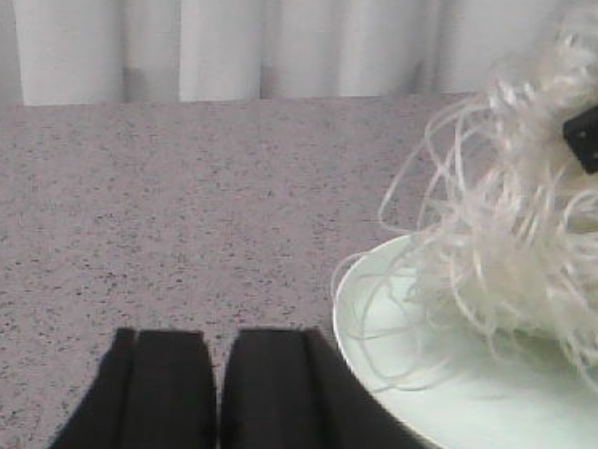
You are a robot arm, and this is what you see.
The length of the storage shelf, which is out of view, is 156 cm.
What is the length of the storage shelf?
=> The length of the storage shelf is 156 cm.
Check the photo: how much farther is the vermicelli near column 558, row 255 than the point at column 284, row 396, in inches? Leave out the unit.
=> 8.8
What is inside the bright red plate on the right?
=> The plate is pale green, not red; pale, noodle-like strands are on it.
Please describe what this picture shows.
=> The picture shows a tangle of pale, translucent strands above and on a light dish on a speckled surface, with dark gripper fingers at the bottom edge and white folded material in the background.
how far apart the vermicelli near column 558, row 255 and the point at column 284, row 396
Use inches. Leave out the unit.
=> 9.7
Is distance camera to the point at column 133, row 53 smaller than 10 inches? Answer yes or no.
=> no
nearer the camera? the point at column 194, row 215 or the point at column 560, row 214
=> point at column 560, row 214
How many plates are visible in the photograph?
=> One plate is visible in the photograph.
